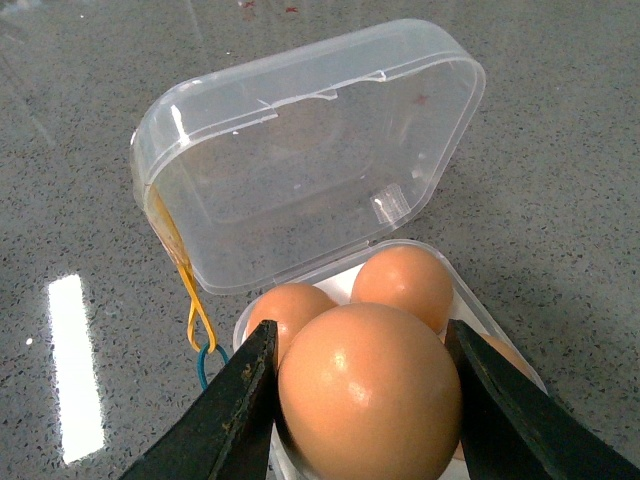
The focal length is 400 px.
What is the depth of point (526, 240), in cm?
23.2
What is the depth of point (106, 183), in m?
0.28
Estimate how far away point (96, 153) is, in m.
0.30
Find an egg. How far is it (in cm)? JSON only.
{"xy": [370, 392], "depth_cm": 7.3}
